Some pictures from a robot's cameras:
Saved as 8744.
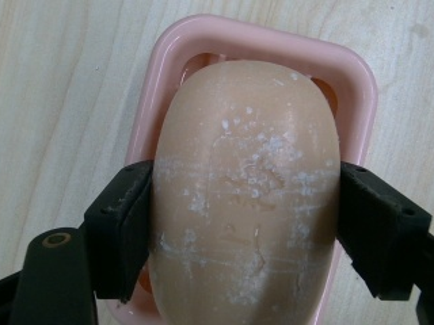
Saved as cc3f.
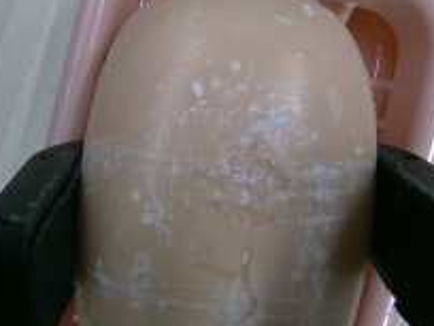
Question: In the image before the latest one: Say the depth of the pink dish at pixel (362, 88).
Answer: Around 11.1 centimeters.

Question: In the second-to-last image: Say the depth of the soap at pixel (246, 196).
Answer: Close to 7.5 centimeters.

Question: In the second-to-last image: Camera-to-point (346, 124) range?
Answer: About 11.7 centimeters.

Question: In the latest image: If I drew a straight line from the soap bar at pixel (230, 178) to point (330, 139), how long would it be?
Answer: 1.8 centimeters or so.

